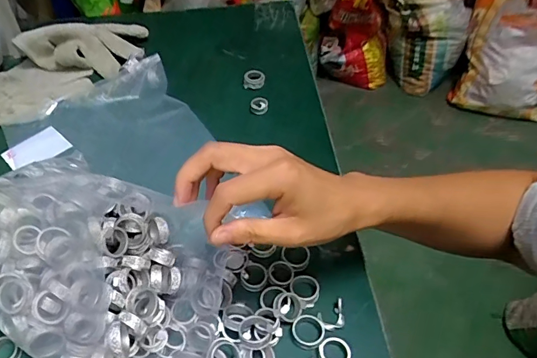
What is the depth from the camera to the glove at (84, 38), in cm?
62.7
